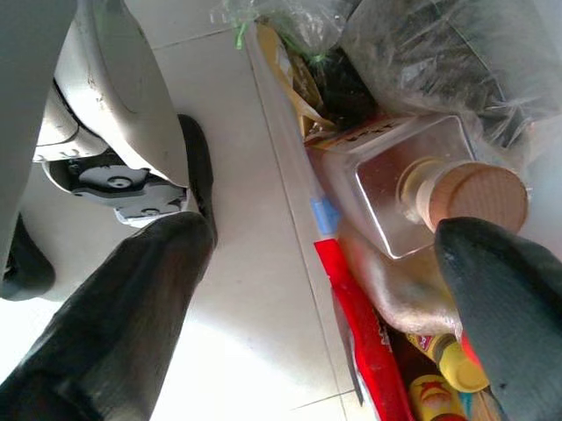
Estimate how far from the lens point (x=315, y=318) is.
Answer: About 0.595 m
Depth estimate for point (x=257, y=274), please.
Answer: About 0.572 m
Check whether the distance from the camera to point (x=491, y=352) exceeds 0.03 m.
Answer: Yes
